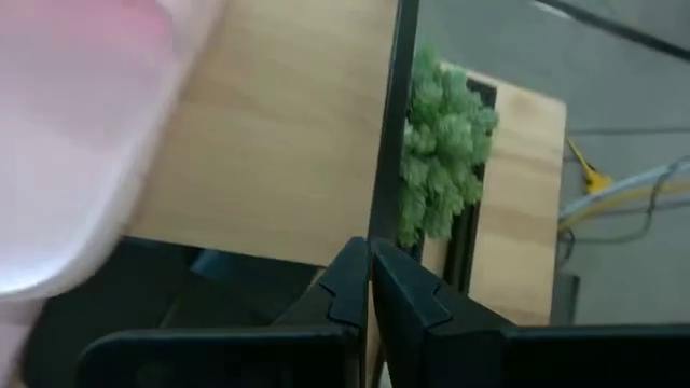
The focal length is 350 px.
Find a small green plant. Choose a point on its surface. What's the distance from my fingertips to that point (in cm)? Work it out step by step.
Where the fingertips would meet: at (377, 254), depth ≈ 10.9 cm
Small green plant: at (442, 140), depth ≈ 23.8 cm
Ahead = object depth - fingertip depth = 23.8 - 10.9 = 12.9 cm
Right of the fingertips ≈ 5.7 cm
Down from the fingertips ≈ -5.5 cm
Distance = √(ahead² + right² + down²) = √(12.9² + 5.7² + (-5.5)²) = 15.1 cm
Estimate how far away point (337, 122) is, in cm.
21.1
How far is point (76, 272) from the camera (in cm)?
16.5
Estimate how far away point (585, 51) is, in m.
1.650
